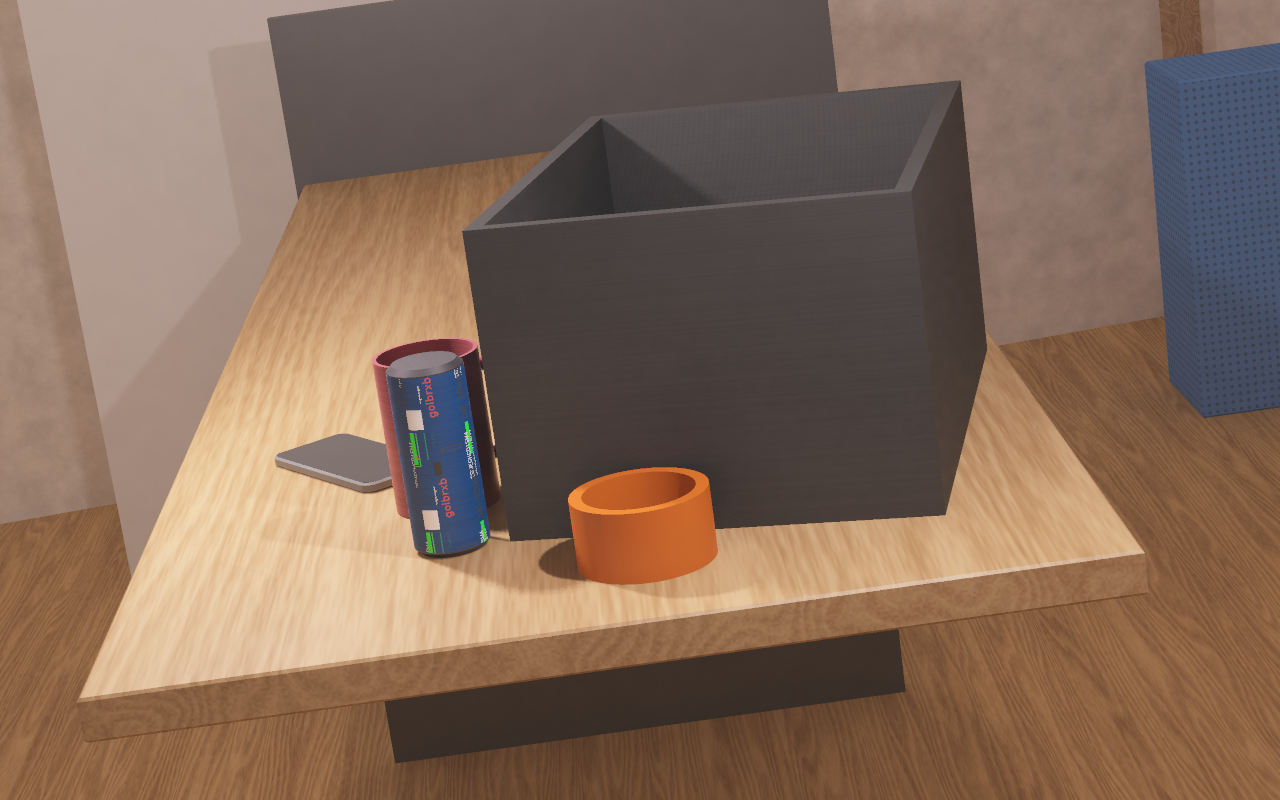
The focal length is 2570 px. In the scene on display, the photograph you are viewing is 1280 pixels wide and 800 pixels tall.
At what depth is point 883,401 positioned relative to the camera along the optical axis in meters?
1.689

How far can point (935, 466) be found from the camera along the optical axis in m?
1.695

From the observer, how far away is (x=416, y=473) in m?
1.739

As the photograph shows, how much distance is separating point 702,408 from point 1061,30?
3.317 m

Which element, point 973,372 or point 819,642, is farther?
point 819,642

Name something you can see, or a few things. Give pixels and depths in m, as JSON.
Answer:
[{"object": "phone", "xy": [341, 462], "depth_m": 1.982}]

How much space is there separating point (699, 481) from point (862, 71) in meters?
3.224

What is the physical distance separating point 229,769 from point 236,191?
31.76 inches

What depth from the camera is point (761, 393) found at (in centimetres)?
170.3

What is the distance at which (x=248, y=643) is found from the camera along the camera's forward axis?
1.645m

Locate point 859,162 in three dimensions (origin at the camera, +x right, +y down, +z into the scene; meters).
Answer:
(0.174, -0.188, 2.041)

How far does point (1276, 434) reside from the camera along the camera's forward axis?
4.258 metres

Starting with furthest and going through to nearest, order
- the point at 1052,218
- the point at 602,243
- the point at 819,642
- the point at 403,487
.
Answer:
the point at 1052,218 → the point at 819,642 → the point at 403,487 → the point at 602,243

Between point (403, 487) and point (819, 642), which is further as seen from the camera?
point (819, 642)

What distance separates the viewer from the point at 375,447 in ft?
6.592

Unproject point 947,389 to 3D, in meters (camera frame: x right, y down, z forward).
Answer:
(0.211, -0.007, 1.769)

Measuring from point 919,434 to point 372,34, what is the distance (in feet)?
5.358

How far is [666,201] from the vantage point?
2.082 meters
